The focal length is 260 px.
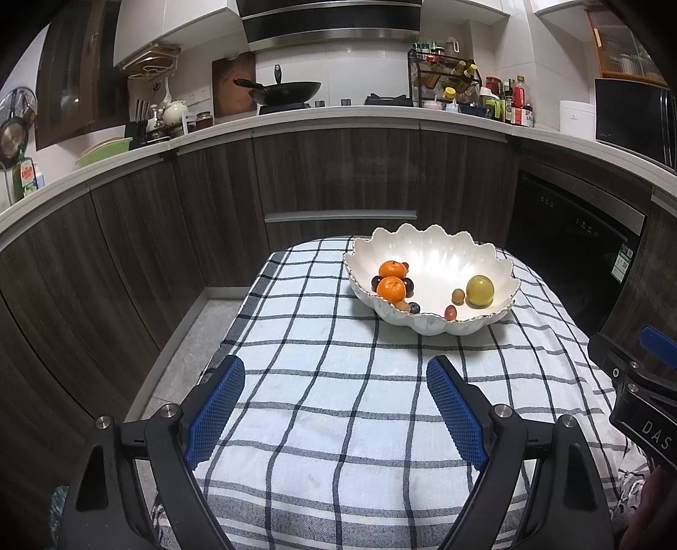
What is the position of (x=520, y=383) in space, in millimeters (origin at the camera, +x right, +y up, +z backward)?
(232, -120, -251)

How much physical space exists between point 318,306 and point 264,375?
146mm

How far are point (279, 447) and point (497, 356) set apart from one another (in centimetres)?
29.4

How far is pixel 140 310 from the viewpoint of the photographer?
722 millimetres

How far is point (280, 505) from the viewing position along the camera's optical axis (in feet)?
0.551

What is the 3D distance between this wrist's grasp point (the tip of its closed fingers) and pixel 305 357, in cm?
20.3

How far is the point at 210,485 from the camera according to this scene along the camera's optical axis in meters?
0.175

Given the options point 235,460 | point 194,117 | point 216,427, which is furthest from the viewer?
point 194,117

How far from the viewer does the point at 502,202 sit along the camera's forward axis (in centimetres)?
83.2

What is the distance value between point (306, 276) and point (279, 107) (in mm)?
865

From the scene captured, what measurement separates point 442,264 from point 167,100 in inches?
63.00

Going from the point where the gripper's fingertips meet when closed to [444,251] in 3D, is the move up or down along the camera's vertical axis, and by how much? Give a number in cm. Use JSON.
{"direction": "up", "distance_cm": 10.8}

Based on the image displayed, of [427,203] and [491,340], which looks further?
[427,203]

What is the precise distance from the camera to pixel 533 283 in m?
0.411

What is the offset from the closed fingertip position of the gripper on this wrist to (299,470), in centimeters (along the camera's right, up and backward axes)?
(-3.3, -13.6, -6.9)

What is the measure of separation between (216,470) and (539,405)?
0.367 m

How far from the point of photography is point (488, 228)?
914 millimetres

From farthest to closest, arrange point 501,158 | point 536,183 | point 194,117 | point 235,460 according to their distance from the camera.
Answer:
1. point 194,117
2. point 501,158
3. point 536,183
4. point 235,460

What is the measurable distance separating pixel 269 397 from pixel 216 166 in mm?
905

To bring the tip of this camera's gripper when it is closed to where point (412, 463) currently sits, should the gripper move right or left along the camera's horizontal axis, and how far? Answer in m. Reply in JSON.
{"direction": "right", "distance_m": 0.073}

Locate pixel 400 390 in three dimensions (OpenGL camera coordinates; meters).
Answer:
(0.073, -0.117, -0.274)

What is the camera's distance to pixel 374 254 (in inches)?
18.42

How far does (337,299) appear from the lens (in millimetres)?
421

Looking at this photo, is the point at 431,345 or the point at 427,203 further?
the point at 427,203

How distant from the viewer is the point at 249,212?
954 millimetres

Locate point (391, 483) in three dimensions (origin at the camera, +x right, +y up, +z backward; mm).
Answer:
(50, -177, -183)

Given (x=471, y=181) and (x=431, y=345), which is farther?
(x=471, y=181)
